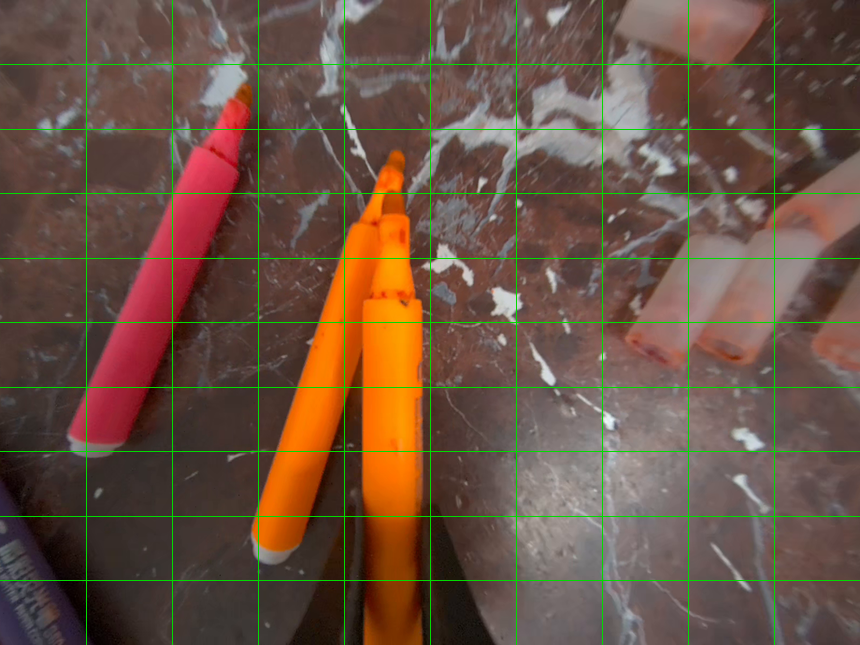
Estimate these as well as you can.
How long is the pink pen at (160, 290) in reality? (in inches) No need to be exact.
5 inches.
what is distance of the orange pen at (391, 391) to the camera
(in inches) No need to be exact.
3 inches.
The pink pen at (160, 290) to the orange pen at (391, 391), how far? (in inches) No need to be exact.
3 inches.
